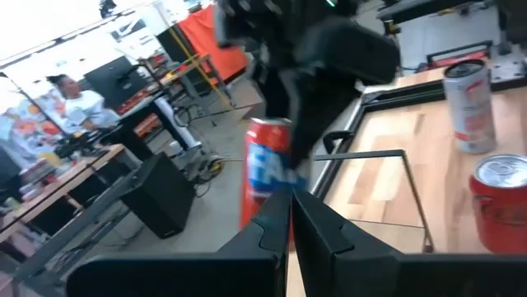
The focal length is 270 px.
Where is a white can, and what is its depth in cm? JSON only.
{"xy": [467, 75], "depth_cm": 40.2}
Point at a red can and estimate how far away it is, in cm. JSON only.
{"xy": [498, 178], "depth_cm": 28.0}
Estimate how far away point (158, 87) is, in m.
3.298
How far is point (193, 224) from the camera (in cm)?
239.6
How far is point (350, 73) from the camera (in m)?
0.168
